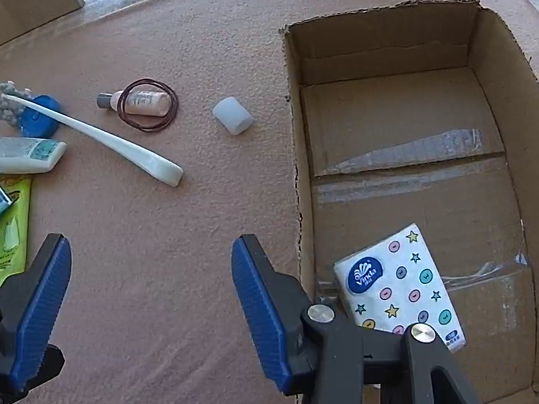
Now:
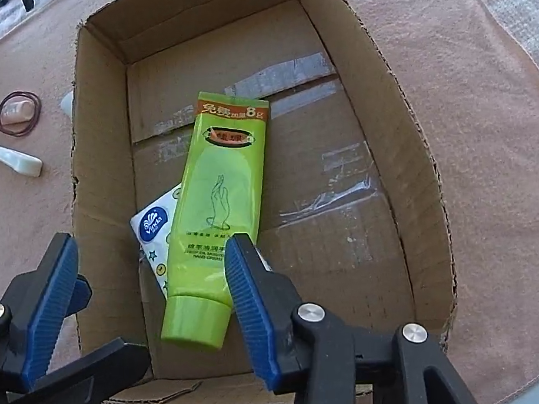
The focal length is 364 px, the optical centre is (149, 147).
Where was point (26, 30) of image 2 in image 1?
[149, 11]
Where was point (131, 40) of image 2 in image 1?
[319, 62]
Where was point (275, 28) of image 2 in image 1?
[455, 92]
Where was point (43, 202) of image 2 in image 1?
[182, 219]
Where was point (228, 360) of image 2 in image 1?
out of view
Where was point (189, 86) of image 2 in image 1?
[376, 129]
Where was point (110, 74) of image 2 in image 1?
[298, 94]
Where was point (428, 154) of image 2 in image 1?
out of view
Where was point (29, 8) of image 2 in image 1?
out of view
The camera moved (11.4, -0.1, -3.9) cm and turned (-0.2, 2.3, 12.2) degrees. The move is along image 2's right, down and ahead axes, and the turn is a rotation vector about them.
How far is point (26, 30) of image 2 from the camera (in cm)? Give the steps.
Match in image 1: (149, 11)
Lens distortion: too large to triangulate
Depth by eye ≈ 44.7 cm
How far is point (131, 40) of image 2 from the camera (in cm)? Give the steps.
Match in image 1: (319, 62)
Lens distortion: too large to triangulate
Depth by eye ≈ 28.6 cm
